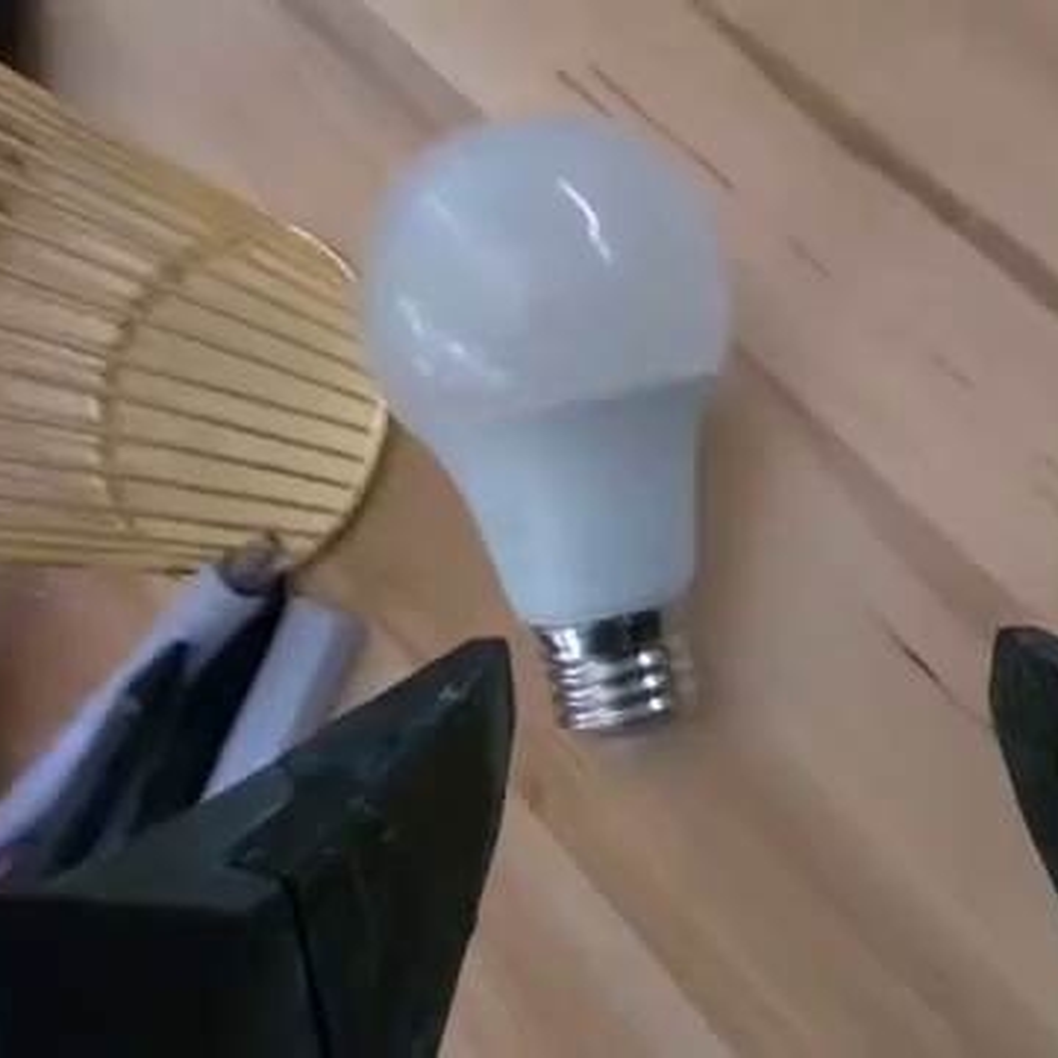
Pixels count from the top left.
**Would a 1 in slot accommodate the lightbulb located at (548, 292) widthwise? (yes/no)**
no

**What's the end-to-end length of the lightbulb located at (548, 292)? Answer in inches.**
about 3.2 in

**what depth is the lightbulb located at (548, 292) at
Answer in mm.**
about 132 mm

